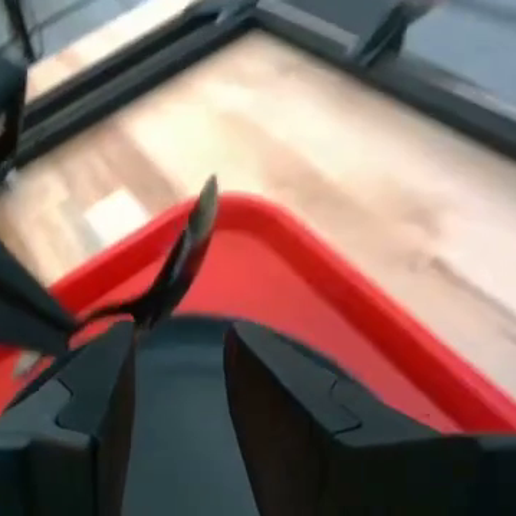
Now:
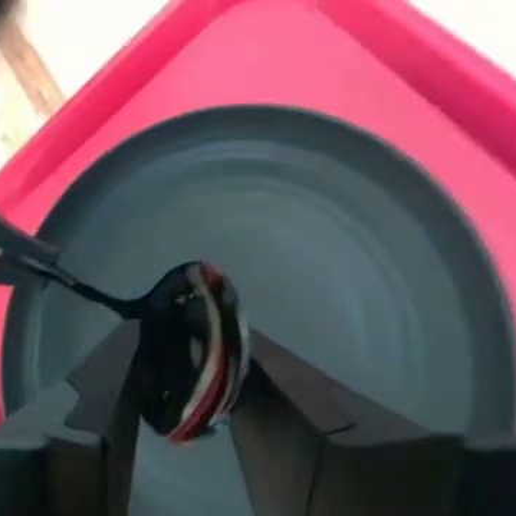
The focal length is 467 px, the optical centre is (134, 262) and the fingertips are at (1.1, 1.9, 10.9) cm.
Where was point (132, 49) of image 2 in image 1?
[126, 247]
